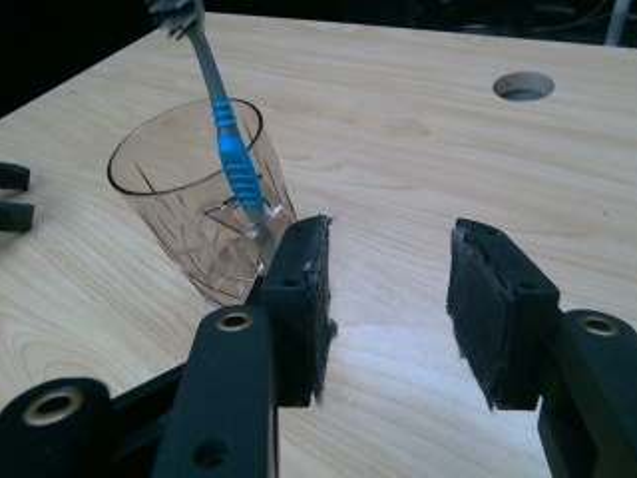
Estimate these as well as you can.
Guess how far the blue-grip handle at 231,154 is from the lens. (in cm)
18 centimetres.

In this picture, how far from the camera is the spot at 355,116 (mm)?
383 millimetres.

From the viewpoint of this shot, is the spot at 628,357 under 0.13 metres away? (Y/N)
Y.

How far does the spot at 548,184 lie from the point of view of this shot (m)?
0.28 metres.

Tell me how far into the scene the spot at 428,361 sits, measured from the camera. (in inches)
8 inches.

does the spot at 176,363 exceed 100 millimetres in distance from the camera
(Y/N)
Y.

